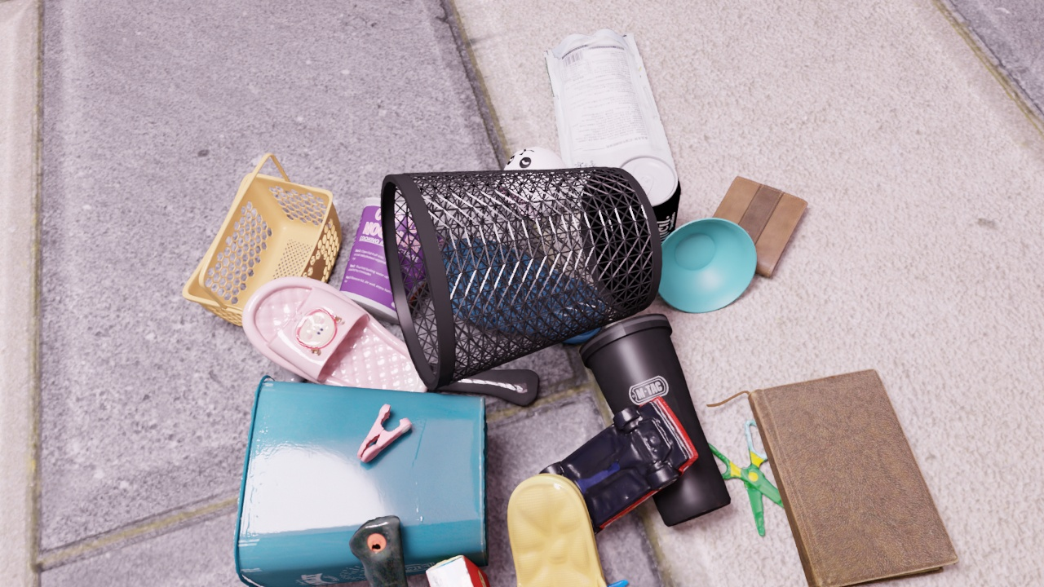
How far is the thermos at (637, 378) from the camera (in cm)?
80.2
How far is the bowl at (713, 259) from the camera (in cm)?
89.1
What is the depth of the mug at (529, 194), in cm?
96.9
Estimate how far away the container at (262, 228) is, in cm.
90.6
